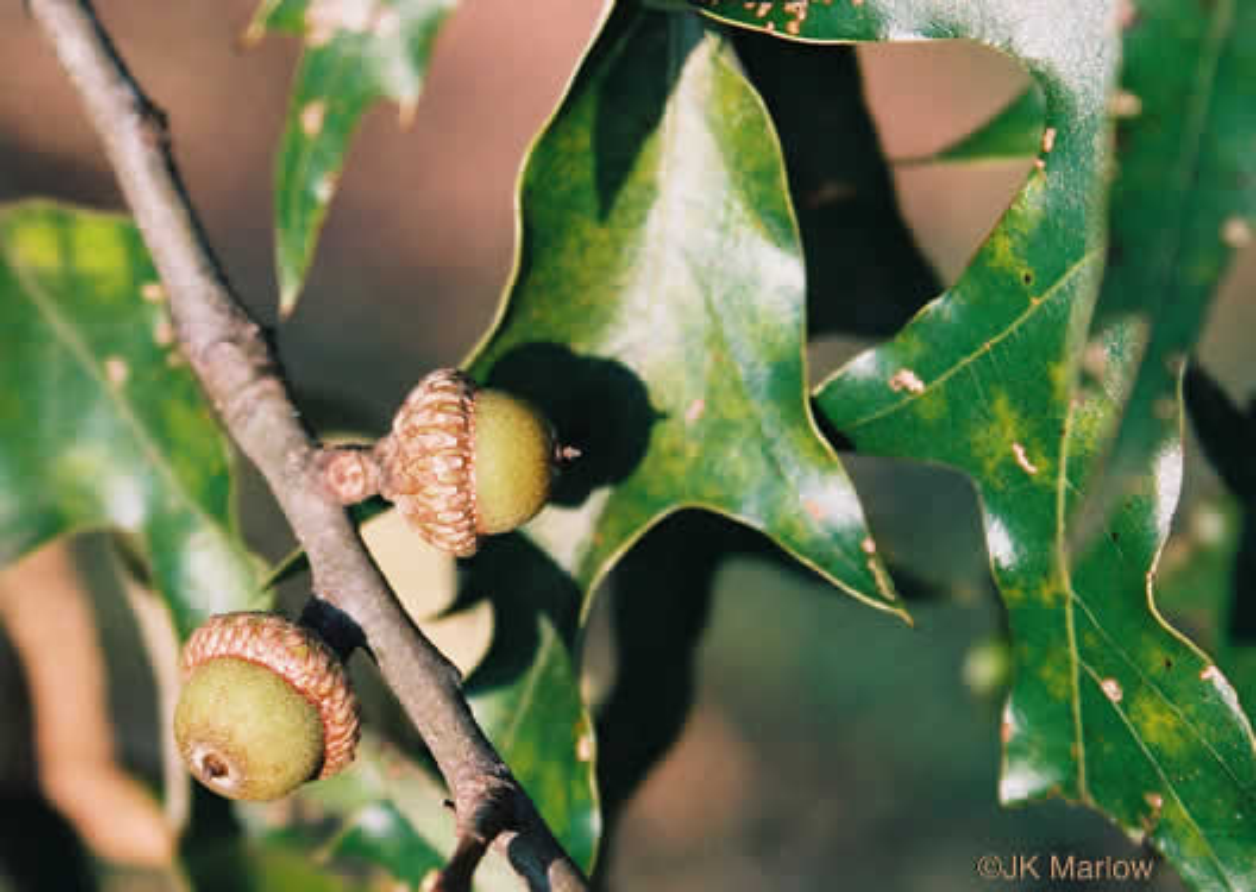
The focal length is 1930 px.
<question>The acorn at pixel (465, 462) is how far from the camera?
Options: 10.9 inches | 36.6 inches | 6.0 inches | 20.0 inches</question>
<answer>6.0 inches</answer>
<question>I'd like to know how much farther the acorn cap at pixel (434, 462) is than the spot at (1183, 331) from where the camera is.
Options: 3.1 inches | 6.8 inches | 0.6 inches | 1.4 inches</question>
<answer>1.4 inches</answer>
<question>how much farther is the spot at (65, 377) compared to the green acorn at pixel (262, 707)
Options: 3.5 inches | 2.0 inches</question>
<answer>2.0 inches</answer>
<question>How far does the scaly acorn cap at pixel (286, 667) lie from the point of view of this shot?
Options: 5.6 inches | 7.9 inches</question>
<answer>5.6 inches</answer>
<question>Camera distance of the spot at (1192, 686)?
Options: 2.5 inches | 5.6 inches | 1.7 inches | 3.8 inches</question>
<answer>5.6 inches</answer>
